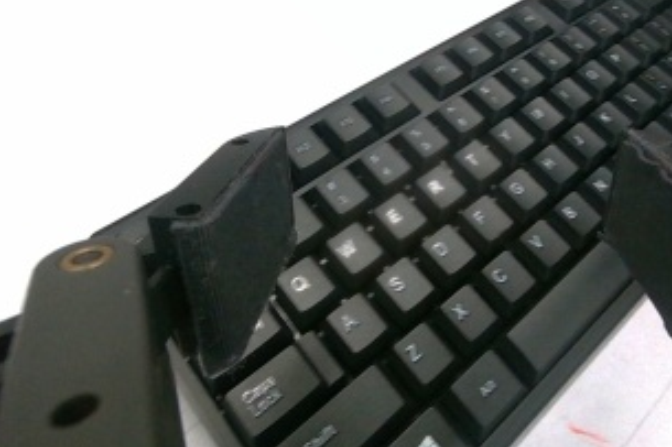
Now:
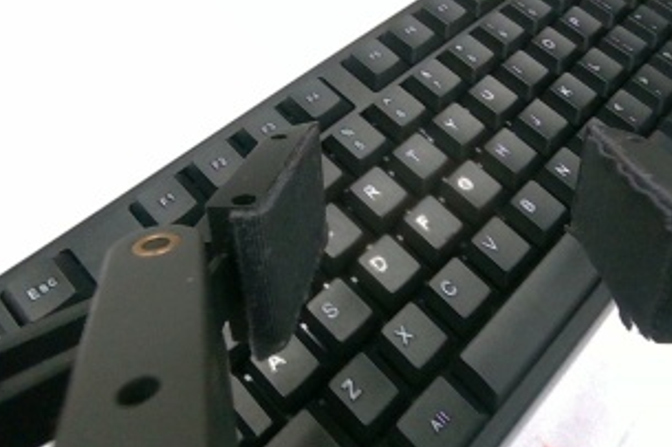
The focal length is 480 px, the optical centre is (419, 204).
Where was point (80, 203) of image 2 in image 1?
[168, 172]
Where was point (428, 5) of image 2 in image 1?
[487, 30]
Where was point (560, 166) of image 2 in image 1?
[596, 180]
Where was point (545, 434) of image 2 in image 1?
[571, 415]
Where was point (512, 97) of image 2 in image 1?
[558, 118]
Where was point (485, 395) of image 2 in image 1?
[525, 371]
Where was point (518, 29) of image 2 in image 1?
[567, 59]
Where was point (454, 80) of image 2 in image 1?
[509, 97]
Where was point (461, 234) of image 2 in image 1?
[510, 231]
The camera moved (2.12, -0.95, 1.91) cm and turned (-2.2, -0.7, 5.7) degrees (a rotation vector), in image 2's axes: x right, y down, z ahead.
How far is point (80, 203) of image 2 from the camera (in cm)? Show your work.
Same point in image 1: (168, 172)
Lens distortion: small
With the camera's turn undone = (168, 172) rotated by (2.2, 0.7, -5.7) degrees = (172, 178)
Disparity in x = 172 - 80 = 92 px
Pixels from centre = 172 - 419 = -247 px
Depth = (focal length * move right - pixels from centre * move ahead) / disparity = (480 * 2.12 - (-247) * 1.91) / 92 = (1017.6 - (-471.77)) / 92 = 1489.37 / 92 = 16.2 cm
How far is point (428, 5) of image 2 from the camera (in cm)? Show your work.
Same point in image 1: (487, 30)
Lens distortion: small
With the camera's turn undone = (487, 30) rotated by (2.2, 0.7, -5.7) degrees = (475, 2)
Disparity in x = 475 - 428 = 47 px
Pixels from centre = 475 - 419 = 56 px
Depth = (focal length * move right - pixels from centre * move ahead) / disparity = (480 * 2.12 - 56 * 1.91) / 47 = (1017.6 - 106.96) / 47 = 910.64 / 47 = 19.4 cm
